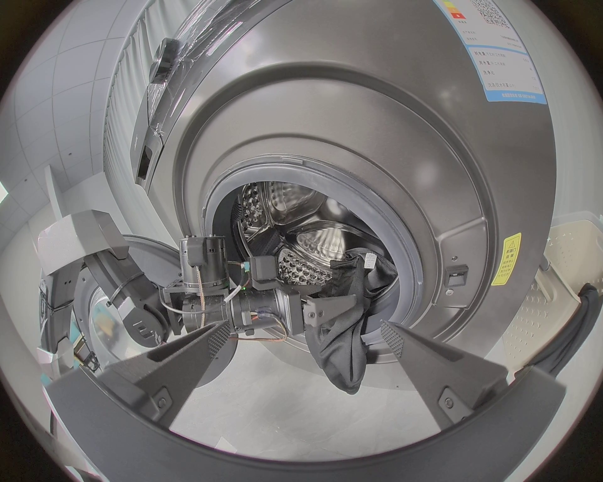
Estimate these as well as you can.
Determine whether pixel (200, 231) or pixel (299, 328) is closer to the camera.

Closer: pixel (299, 328)

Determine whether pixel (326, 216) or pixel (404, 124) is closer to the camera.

Closer: pixel (404, 124)

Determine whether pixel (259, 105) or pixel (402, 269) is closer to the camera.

Closer: pixel (259, 105)

